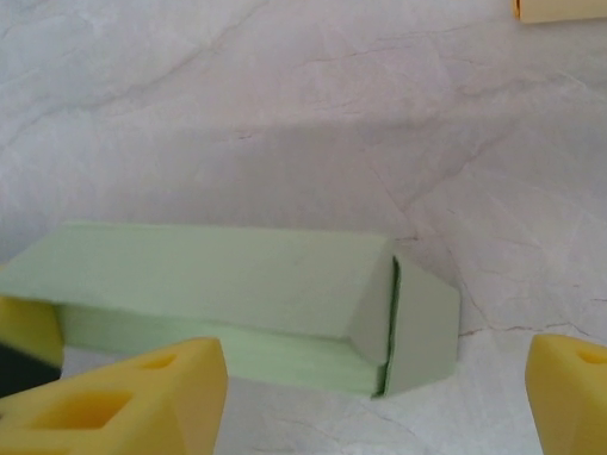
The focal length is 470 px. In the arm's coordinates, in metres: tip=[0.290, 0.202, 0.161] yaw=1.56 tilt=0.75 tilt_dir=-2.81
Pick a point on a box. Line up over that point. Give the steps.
Box: pixel (229, 278)
Spot straight below the gripper: (461, 324)
Gap right in the image ~ -0.055 m
Gap up in the image ~ 0.018 m
Image right, in the arm's axes = (cos(yaw), sin(yaw)) = (cos(1.56), sin(1.56)) = (0.011, 1.000)
Image up, in the arm's axes = (-sin(yaw), cos(yaw)) = (-1.000, 0.011)
Move = gap right * image right + gap up * image up = -0.055 * (0.011, 1.000) + 0.018 * (-1.000, 0.011) = (-0.019, -0.055) m
New position = tip + move = (0.290, 0.202) + (-0.019, -0.055) = (0.271, 0.147) m
Length of the move = sqrt((-0.019)**2 + (-0.055)**2) = 0.058 m
Lined up before the move (within 0.02 m)? 0.058 >= 0.02, so no
